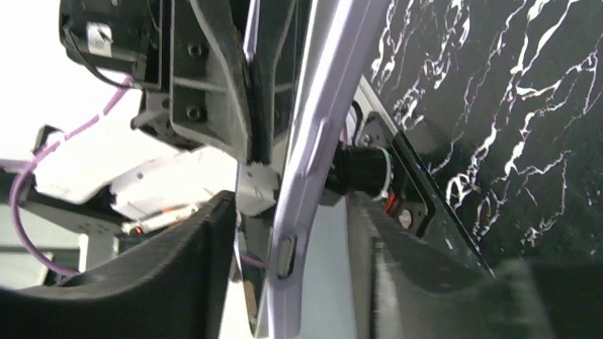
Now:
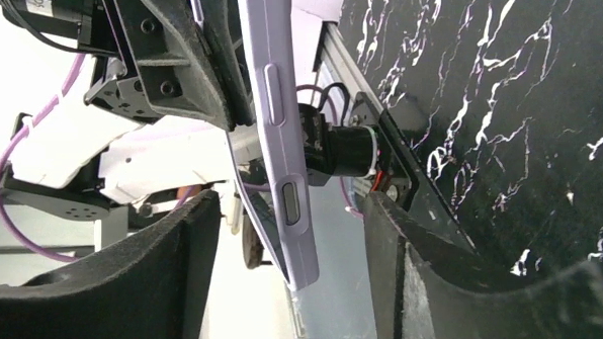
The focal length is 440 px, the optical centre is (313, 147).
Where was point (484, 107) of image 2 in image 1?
[515, 137]
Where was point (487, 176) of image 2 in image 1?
[515, 208]
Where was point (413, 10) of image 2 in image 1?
[437, 32]
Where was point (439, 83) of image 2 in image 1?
[464, 108]
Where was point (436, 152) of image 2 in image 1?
[457, 179]
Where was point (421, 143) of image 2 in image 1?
[440, 168]
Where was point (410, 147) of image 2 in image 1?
[427, 171]
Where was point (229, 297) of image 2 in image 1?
hidden
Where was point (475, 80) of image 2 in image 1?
[505, 108]
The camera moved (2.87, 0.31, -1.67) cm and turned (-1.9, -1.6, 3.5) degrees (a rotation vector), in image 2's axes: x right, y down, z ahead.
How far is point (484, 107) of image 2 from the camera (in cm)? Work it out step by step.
Match in image 1: (515, 137)
Lens distortion: small
Corrected for the turn = (515, 137) rotated by (1.9, 1.6, -3.5) degrees = (529, 109)
Shift in x = 529 − 484 = 45 px
Pixels from centre = 529 − 313 = 216 px
Depth = (focal length × move right − pixels from centre × move ahead) ÷ shift = (440 × 2.87 − 216 × (-1.67)) ÷ 45 = (1262.8 − (-360.72)) ÷ 45 = 1623.52 ÷ 45 = 36.1 cm
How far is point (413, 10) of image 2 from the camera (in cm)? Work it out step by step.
Match in image 1: (437, 32)
Lens distortion: small
Corrected for the turn = (437, 32) rotated by (1.9, 1.6, -3.5) degrees = (444, 7)
Shift in x = 444 − 413 = 31 px
Pixels from centre = 444 − 313 = 131 px
Depth = (focal length × move right − pixels from centre × move ahead) ÷ shift = (440 × 2.87 − 131 × (-1.67)) ÷ 31 = (1262.8 − (-218.77)) ÷ 31 = 1481.57 ÷ 31 = 47.8 cm
